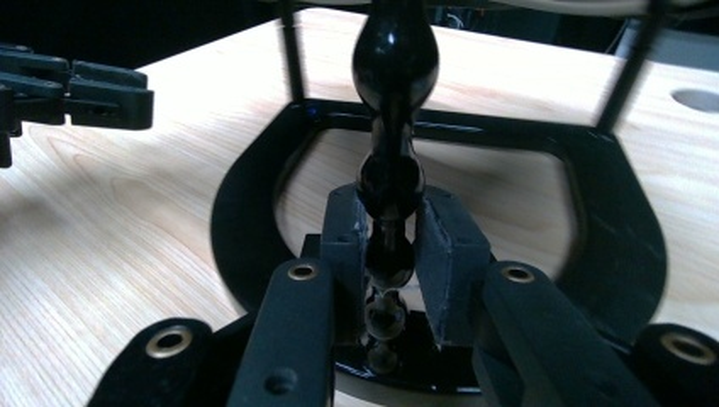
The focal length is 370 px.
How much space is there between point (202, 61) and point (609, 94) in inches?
16.70

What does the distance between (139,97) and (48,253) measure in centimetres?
11.0

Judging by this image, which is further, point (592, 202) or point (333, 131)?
point (333, 131)

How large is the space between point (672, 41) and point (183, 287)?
1.62 metres

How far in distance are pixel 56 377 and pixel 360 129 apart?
0.25m

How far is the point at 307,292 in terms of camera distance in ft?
0.22

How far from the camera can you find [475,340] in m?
0.07

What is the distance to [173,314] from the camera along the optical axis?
18.5cm

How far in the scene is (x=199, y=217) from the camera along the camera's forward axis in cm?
23.8

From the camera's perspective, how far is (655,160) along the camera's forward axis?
0.27 m

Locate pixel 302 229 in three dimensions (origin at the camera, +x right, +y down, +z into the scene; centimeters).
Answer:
(-3.4, 1.6, 22.7)

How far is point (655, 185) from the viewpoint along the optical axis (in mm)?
250

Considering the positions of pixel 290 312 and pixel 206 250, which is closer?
pixel 290 312

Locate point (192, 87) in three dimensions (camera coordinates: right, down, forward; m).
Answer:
(-0.177, -0.126, 0.392)

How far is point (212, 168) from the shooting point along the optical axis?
0.916 ft

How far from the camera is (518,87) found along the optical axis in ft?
1.23

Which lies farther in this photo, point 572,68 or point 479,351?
point 572,68

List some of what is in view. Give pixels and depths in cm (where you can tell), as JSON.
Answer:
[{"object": "black turned post", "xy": [394, 70], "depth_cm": 7.3}, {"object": "base ring", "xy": [246, 211]}]
